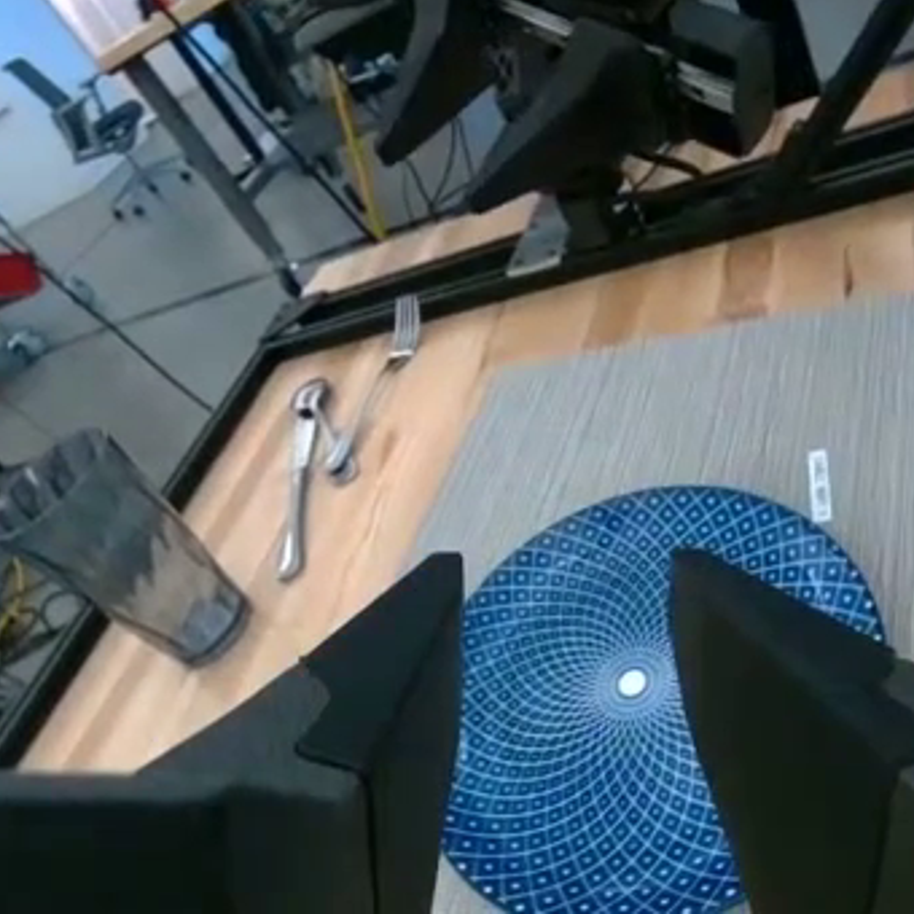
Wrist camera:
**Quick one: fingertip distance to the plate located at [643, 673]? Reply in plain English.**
I'd put it at 31 cm.

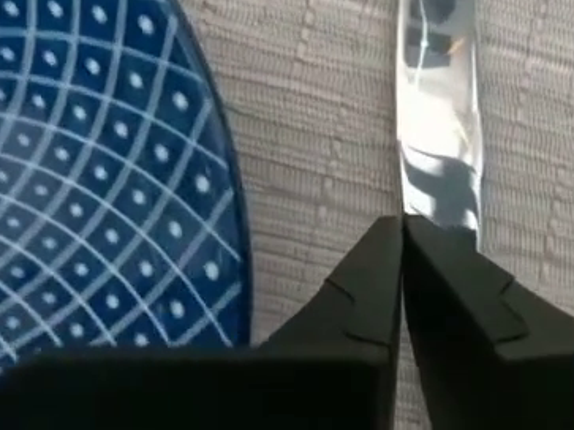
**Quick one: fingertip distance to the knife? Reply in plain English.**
I'd put it at 4 cm.

